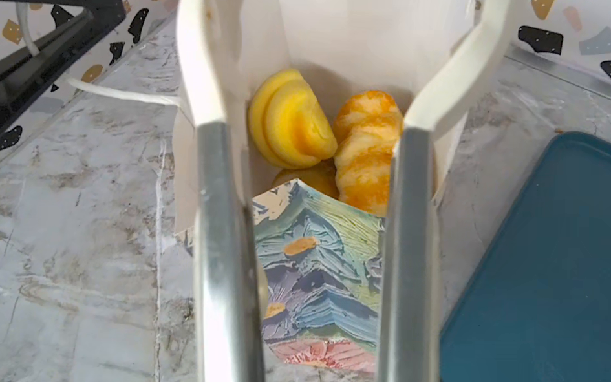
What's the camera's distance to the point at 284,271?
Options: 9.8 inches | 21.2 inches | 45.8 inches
9.8 inches
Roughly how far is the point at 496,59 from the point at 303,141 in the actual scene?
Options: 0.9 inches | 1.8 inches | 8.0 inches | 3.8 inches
8.0 inches
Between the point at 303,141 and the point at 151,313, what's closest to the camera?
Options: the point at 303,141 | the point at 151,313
the point at 303,141
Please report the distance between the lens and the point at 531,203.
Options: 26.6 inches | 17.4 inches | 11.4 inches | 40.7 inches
17.4 inches
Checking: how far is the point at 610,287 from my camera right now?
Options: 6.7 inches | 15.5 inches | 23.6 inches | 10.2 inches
15.5 inches
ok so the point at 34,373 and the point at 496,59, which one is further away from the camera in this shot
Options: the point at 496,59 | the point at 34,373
the point at 34,373
